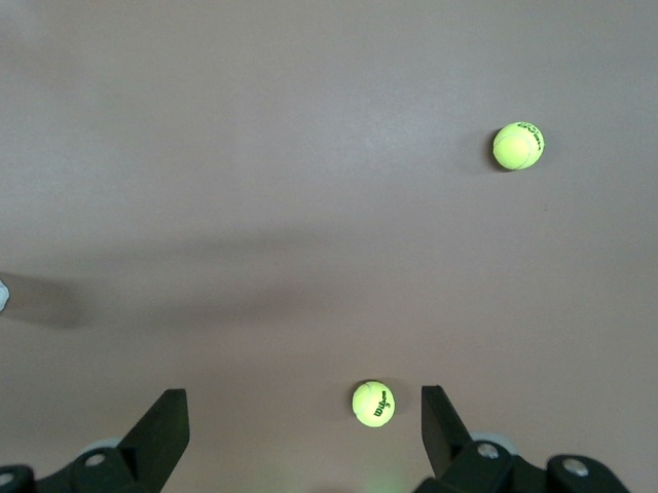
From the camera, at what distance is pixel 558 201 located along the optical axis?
617 mm

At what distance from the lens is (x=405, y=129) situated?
59.6 cm

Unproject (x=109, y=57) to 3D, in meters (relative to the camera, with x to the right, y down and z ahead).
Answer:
(-0.323, -0.278, 0.573)

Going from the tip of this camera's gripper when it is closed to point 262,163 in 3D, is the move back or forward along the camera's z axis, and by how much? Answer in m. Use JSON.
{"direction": "forward", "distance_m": 0.440}

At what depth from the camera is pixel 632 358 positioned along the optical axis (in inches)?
26.23

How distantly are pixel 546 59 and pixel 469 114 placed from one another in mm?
135

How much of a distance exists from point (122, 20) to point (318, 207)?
0.388 m

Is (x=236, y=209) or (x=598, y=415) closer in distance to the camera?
(x=236, y=209)

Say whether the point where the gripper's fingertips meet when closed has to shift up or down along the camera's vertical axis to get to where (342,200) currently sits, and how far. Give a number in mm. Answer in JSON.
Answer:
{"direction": "up", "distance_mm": 133}

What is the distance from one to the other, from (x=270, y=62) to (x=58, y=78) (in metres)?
0.313

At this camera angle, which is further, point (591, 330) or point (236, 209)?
point (591, 330)

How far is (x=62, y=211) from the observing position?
2.011 ft

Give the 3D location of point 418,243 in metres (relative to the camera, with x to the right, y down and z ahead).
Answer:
(0.138, -0.007, 0.628)

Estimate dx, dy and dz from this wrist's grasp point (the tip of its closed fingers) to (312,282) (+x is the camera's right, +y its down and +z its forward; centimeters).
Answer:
(-2.0, -0.4, 47.5)

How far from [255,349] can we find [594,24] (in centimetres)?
71.3

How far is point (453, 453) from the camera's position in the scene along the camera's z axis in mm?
115

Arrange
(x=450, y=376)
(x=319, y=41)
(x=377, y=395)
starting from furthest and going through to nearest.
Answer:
1. (x=450, y=376)
2. (x=377, y=395)
3. (x=319, y=41)

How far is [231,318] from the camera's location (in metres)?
0.649

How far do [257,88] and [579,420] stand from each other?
0.769 metres

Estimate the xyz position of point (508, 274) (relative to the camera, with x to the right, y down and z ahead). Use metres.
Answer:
(0.285, 0.043, 0.638)

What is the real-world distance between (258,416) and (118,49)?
24.25 inches

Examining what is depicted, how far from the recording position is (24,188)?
60.6 cm

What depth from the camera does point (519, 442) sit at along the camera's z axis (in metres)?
0.695

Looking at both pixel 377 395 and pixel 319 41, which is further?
pixel 377 395

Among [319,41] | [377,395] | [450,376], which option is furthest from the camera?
[450,376]

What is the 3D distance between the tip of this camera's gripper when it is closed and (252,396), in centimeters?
56.0

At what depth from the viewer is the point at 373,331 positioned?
0.654 metres
